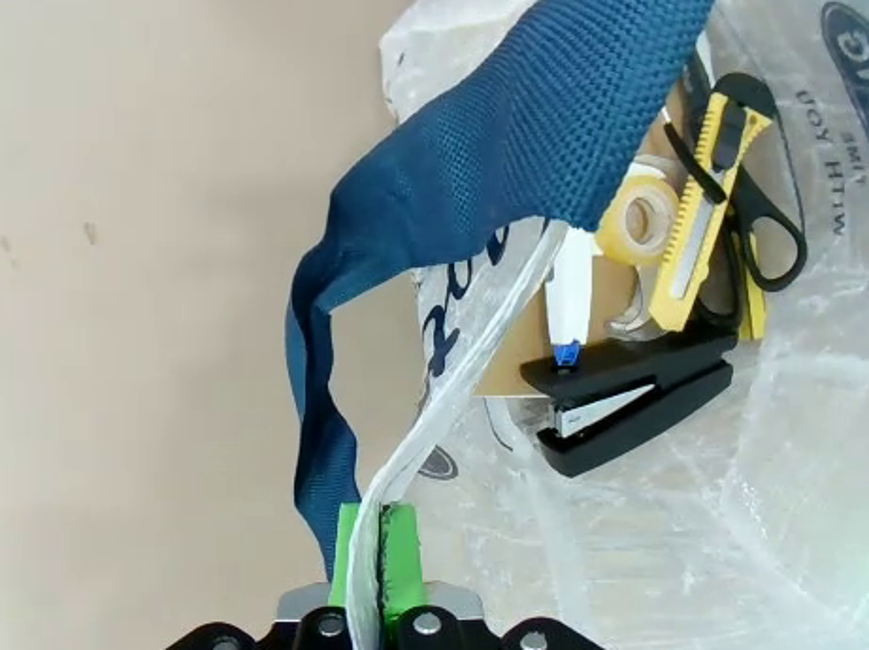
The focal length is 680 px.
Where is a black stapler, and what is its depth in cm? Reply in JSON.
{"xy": [628, 389], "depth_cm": 32.5}
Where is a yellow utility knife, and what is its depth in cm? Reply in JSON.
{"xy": [741, 108], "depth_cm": 28.6}
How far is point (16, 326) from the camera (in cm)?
36.7
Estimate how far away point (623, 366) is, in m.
0.316
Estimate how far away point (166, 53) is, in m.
0.331
